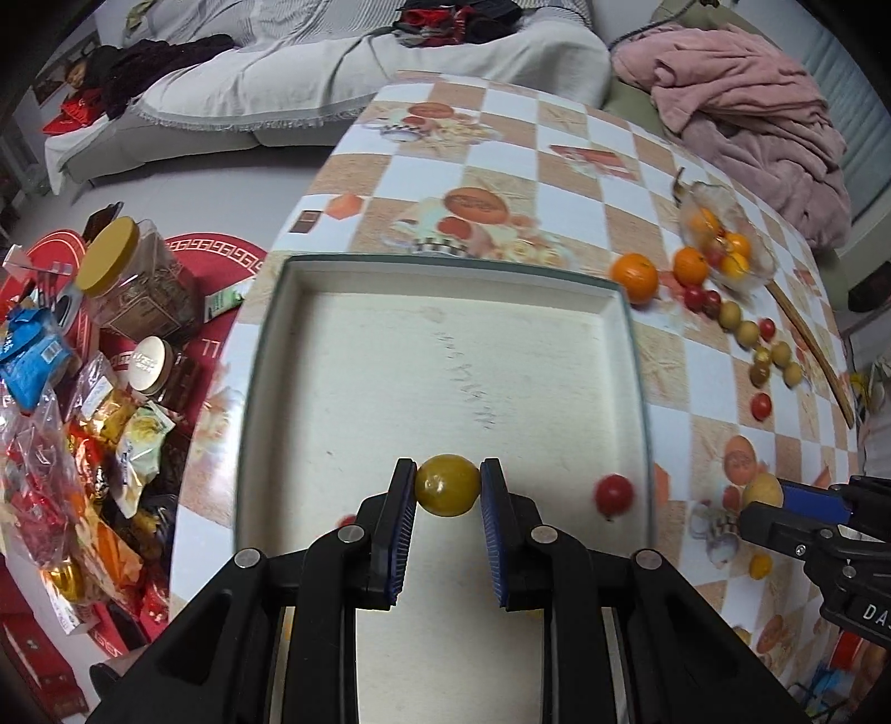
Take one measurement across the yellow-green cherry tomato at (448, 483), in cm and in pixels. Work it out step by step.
Physical size ≈ 2.2 cm
Opposite edges: (448, 454), (448, 517)
Size in the image = 517 − 454 = 63 px
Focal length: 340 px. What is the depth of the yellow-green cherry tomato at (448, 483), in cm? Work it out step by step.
Depth = focal length × physical size / size in the image = 340 × 2.2 / 63 = 11.9 cm
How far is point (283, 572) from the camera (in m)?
0.068
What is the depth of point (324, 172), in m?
0.250
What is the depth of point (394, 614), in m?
0.148
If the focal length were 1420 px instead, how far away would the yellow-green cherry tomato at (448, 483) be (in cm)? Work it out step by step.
Depth = focal length × physical size / size in the image = 1420 × 2.2 / 63 = 49.6 cm
